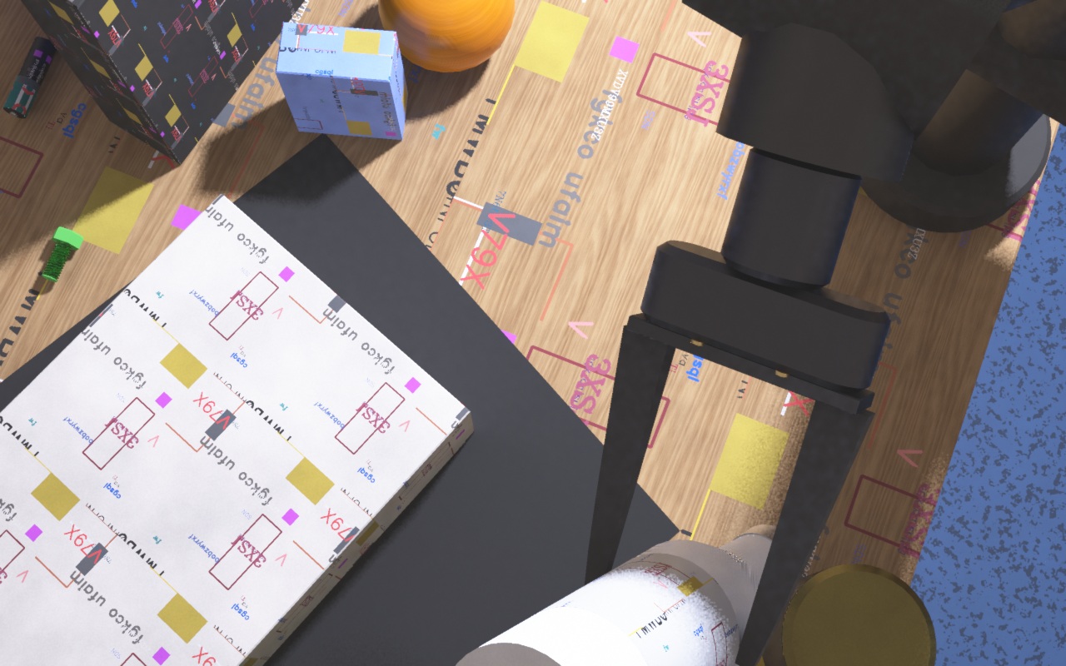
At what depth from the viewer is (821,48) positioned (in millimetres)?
429

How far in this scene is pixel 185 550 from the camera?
2.237 feet

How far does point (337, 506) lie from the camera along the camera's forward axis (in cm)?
68.8

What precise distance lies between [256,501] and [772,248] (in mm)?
345

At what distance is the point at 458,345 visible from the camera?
77.4 cm

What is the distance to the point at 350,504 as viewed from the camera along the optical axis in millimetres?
689

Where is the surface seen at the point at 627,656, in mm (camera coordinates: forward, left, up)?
(429, -31, -106)

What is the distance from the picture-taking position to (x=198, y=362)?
2.322 ft

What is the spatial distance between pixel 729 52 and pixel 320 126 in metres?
0.259

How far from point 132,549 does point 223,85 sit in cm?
28.6

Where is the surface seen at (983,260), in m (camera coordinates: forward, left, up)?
(0.791, -0.271, 0.044)

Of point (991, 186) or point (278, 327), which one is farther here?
point (991, 186)

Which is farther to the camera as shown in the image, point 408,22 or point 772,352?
point 408,22

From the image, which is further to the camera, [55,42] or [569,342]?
[569,342]

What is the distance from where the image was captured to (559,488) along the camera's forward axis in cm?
75.3

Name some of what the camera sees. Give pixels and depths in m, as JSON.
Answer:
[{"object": "bolt", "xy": [61, 252], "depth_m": 0.776}, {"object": "bottle", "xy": [646, 611], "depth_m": 0.457}]

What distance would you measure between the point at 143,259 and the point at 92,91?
0.334 ft

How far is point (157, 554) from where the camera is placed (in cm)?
68.1
